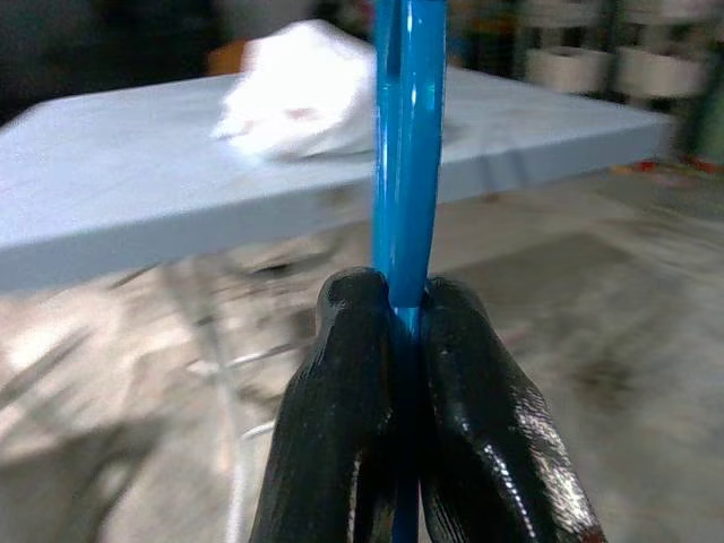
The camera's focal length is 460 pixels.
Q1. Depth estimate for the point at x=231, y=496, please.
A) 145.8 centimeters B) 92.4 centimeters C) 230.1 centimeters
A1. B) 92.4 centimeters

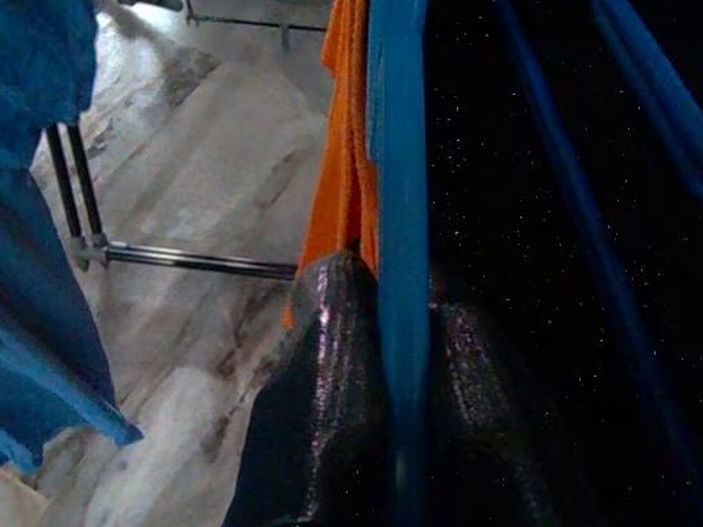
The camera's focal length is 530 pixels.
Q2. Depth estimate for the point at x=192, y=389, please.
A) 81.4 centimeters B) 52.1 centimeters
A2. A) 81.4 centimeters

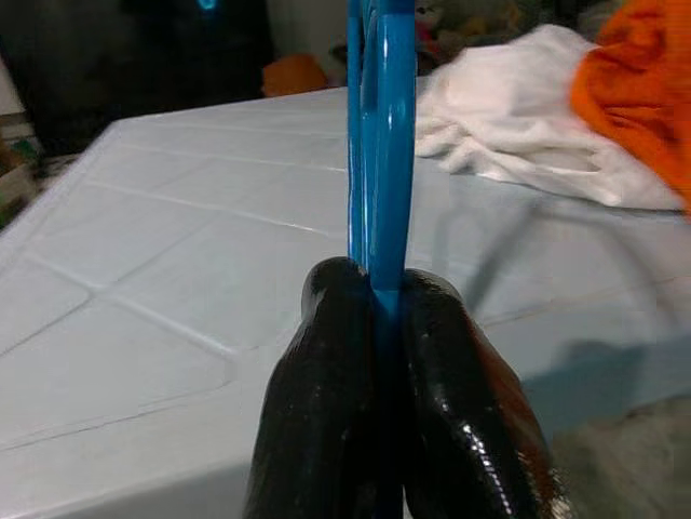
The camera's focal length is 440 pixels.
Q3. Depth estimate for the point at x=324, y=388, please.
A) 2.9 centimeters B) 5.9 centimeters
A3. B) 5.9 centimeters

